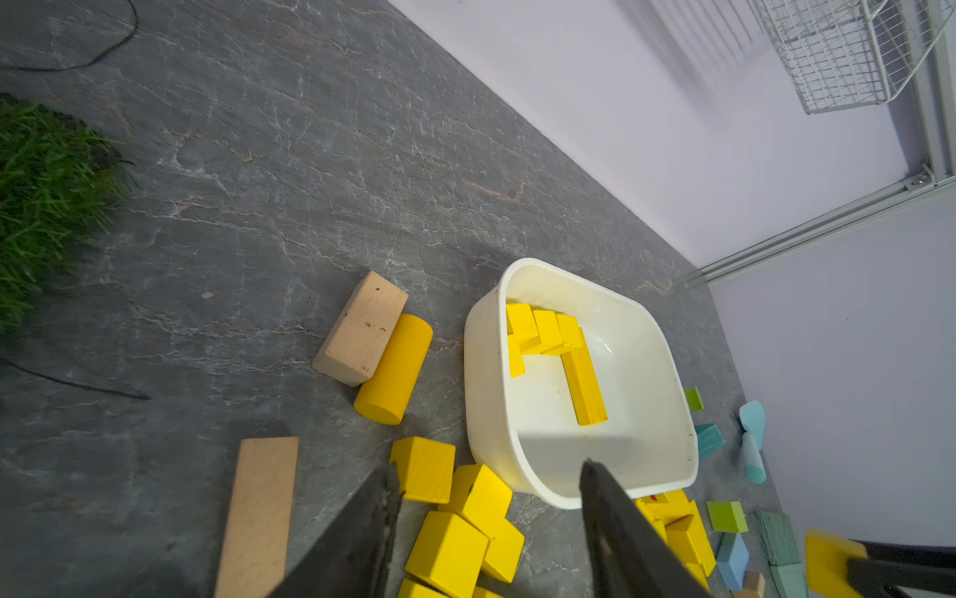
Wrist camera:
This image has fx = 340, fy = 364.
Along the image's vertical axis, the yellow cubes are displaced from the yellow cylinder in this direction: down.
To line the yellow cylinder up with the gripper, the robot's other arm would have to move it in this image to the right.
